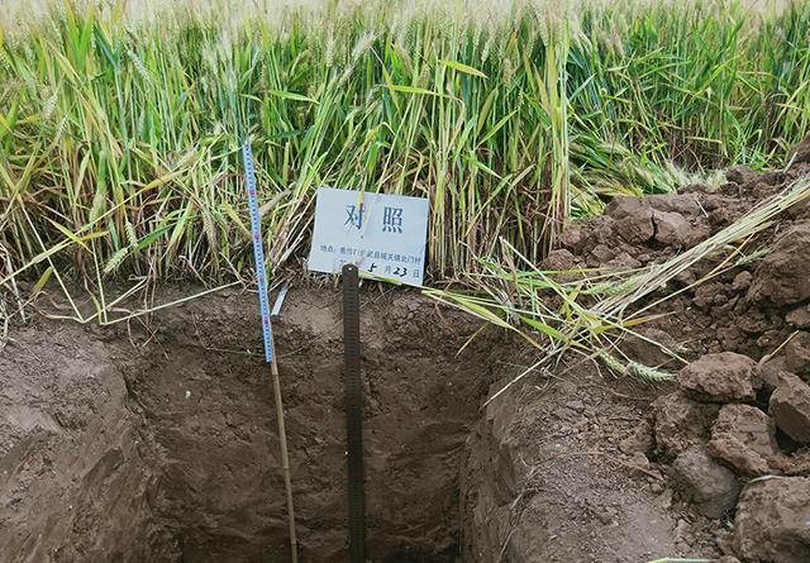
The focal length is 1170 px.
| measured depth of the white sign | 303 centimeters |
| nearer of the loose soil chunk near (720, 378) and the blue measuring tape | the loose soil chunk |
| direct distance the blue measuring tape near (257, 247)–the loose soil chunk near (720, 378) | 120 centimeters |
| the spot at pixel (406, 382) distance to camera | 308 centimeters |
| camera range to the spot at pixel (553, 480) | 252 centimeters |
